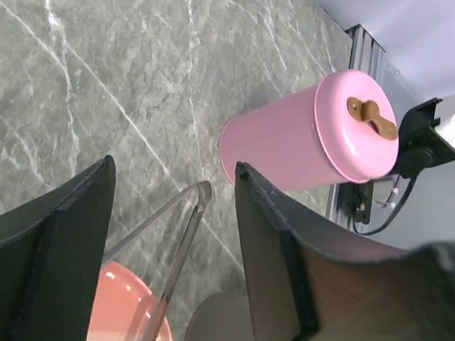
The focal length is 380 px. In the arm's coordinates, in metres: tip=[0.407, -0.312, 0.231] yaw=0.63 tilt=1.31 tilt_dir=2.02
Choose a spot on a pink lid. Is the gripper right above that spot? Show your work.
Pink lid: at (360, 155)
Spot straight below the gripper: (43, 220)
Offset right in the picture ≈ 0.220 m
Offset up in the picture ≈ 0.057 m
Picture right, in the arm's axes = (cos(yaw), sin(yaw)) = (cos(0.63), sin(0.63)) = (0.808, 0.589)
Picture up, in the arm's axes = (-sin(yaw), cos(yaw)) = (-0.589, 0.808)
Move = offset right × picture right + offset up × picture up = 0.220 × (0.808, 0.589) + 0.057 × (-0.589, 0.808) = (0.144, 0.176) m
Goal = tip + move = (0.407, -0.312) + (0.144, 0.176) = (0.551, -0.136) m
Length of the move = √(0.144² + 0.176²) = 0.227 m
Lined up (within 0.02 m)? 0.227 ≥ 0.02, so no
